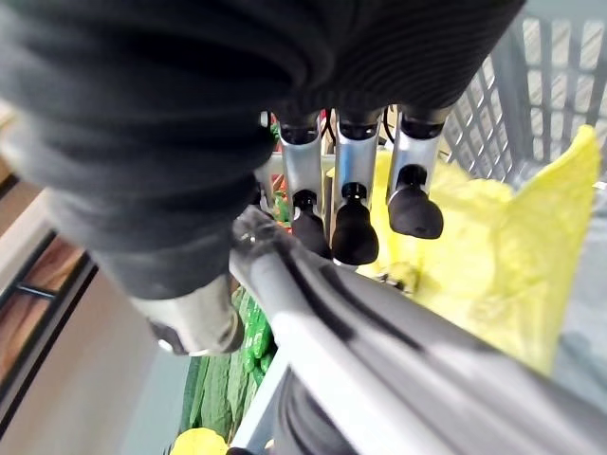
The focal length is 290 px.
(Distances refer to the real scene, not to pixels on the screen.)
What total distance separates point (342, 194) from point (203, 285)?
0.091m

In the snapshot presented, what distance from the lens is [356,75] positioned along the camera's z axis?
66 mm

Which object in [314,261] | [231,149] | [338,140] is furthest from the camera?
[338,140]

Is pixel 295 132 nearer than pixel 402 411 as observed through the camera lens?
No

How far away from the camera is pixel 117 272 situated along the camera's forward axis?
64 millimetres

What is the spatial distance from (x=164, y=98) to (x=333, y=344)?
2.47 inches

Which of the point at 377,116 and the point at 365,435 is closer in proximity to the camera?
the point at 365,435

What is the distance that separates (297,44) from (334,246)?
9.1 cm

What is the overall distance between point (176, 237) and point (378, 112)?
3.68 inches

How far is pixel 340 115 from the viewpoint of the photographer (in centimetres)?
11.7

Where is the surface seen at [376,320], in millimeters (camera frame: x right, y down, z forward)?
(22, 22, 77)

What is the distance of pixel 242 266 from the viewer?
95 mm

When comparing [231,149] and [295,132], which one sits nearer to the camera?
[231,149]

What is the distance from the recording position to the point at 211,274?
0.230 ft

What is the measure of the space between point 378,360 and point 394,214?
0.076 metres

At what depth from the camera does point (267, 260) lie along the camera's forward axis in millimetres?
91

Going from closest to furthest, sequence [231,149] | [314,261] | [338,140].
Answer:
[231,149] → [314,261] → [338,140]

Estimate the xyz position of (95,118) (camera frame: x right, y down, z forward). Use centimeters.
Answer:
(-2.9, -1.8, 4.1)

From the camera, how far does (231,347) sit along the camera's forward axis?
92 millimetres

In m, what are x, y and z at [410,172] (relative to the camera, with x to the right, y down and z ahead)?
(0.052, -0.030, 0.130)

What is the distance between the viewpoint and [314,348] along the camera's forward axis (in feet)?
0.234

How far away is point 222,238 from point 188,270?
0.035 feet

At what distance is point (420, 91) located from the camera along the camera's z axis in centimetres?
7.4
